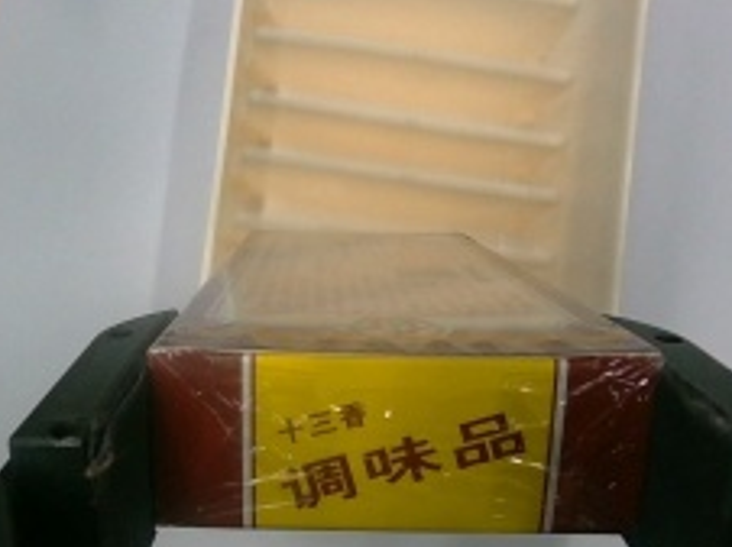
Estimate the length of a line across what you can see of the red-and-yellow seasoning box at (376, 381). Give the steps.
Real span ~ 5.2 cm
Edges: (150, 377), (652, 387)
Apparent span = sqrt((652 - 150)**2 + (387 - 377)**2) = 502 px
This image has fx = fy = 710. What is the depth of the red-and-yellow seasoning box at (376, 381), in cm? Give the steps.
Depth = focal length * real span / apparent span = 710 * 5.2 / 502 = 7.4 cm
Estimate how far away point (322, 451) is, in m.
0.072
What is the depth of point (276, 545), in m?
0.320
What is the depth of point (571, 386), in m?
0.072
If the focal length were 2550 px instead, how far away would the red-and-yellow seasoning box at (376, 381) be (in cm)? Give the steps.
Depth = focal length * real span / apparent span = 2550 * 5.2 / 502 = 26.4 cm
